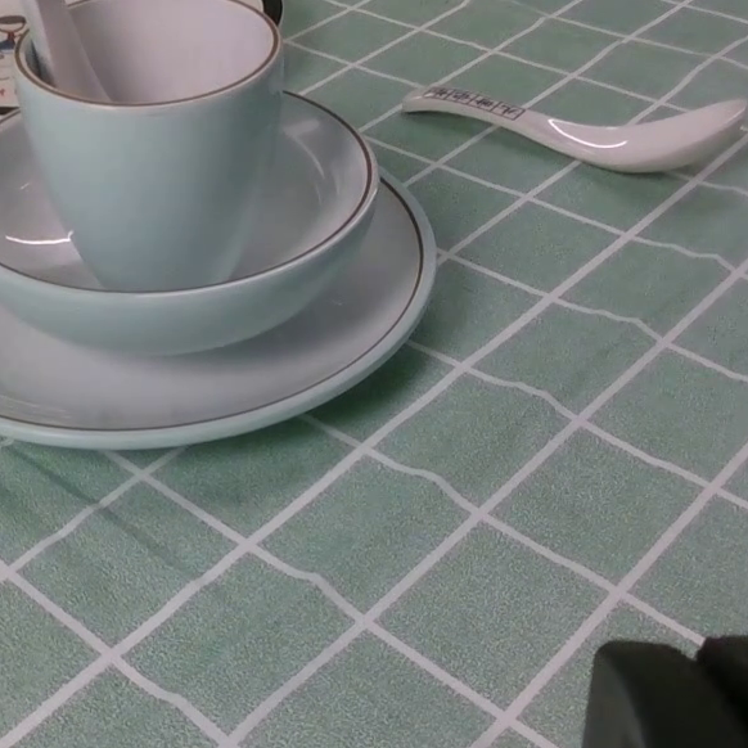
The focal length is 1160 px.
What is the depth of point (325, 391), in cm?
31.1
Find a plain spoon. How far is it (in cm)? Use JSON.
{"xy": [677, 140], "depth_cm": 40.9}
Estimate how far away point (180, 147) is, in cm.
30.1
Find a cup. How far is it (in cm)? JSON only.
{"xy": [152, 160], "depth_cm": 30.4}
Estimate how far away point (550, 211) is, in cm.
41.3
